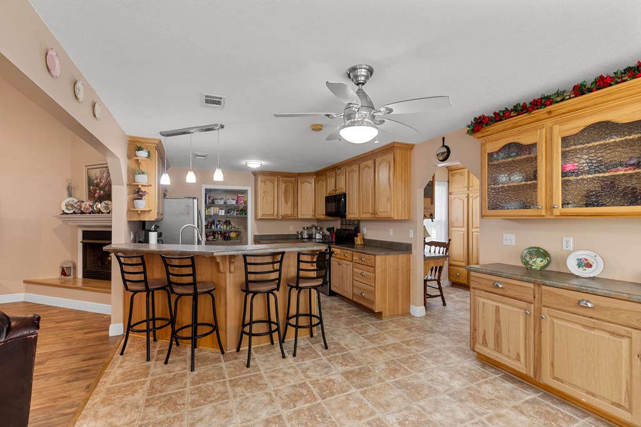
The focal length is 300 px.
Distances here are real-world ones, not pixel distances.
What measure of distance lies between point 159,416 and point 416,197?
3698mm

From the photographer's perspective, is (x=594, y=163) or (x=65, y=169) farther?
(x=65, y=169)

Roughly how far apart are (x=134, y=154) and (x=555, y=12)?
14.0 ft

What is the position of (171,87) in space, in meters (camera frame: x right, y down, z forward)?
(-1.18, -1.00, 2.37)

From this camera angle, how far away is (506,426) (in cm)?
201

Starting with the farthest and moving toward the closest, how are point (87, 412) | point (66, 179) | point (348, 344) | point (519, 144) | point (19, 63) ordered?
point (66, 179) > point (348, 344) > point (519, 144) > point (87, 412) > point (19, 63)

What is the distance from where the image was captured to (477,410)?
218cm

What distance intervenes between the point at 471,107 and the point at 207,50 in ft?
7.68

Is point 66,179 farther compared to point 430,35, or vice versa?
point 66,179

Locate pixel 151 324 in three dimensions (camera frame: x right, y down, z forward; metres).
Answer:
(-1.95, 1.29, 3.46)

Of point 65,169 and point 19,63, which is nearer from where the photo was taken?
point 19,63

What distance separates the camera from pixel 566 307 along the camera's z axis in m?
2.22

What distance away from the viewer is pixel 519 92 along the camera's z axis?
2.51 m

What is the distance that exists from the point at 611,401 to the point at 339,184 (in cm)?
437

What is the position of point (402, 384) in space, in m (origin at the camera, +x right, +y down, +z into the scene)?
(0.69, 1.44, 2.52)

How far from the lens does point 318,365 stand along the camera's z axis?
2852mm

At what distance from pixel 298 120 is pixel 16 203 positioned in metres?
5.51

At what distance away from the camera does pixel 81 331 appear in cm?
380

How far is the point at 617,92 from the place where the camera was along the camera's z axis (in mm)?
2070

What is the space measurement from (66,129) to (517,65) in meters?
6.74

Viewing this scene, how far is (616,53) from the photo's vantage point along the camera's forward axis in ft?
6.35

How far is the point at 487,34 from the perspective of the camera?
67.1 inches

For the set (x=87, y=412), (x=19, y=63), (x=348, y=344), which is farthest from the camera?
(x=348, y=344)
